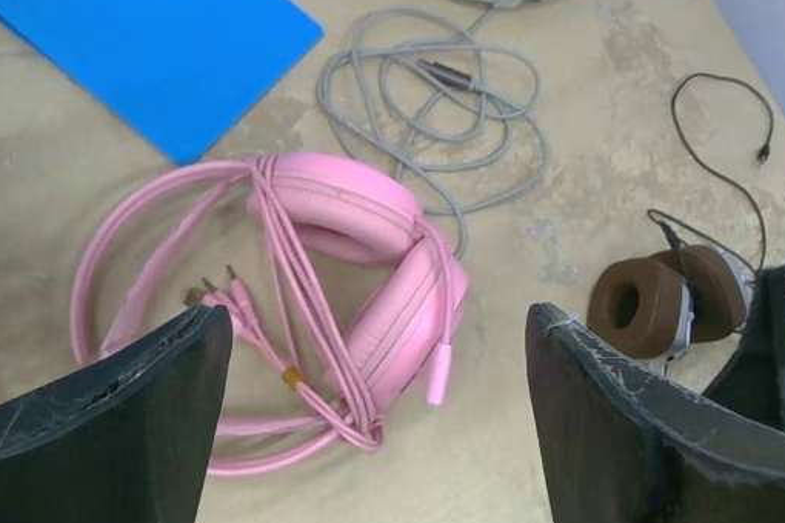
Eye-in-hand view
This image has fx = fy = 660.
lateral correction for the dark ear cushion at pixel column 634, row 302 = right
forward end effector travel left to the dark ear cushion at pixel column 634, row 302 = 20 centimetres
